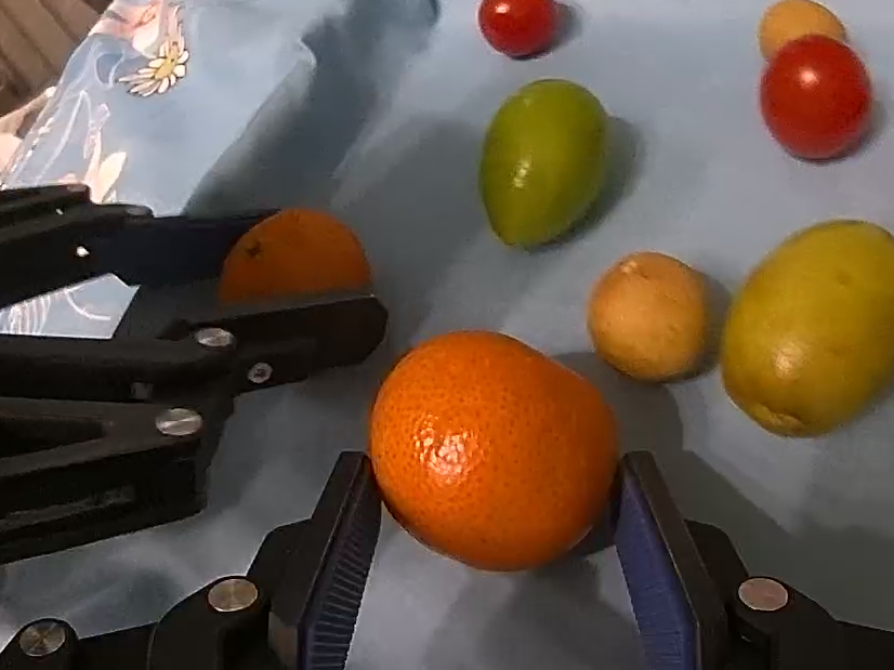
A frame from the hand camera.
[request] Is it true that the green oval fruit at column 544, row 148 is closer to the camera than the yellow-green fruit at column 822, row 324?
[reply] no
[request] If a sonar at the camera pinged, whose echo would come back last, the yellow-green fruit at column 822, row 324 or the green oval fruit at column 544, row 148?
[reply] the green oval fruit
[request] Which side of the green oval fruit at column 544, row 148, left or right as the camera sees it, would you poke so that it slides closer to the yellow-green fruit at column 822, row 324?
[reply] left
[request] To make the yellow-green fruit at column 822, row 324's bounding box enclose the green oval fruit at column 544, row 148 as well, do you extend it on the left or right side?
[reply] left
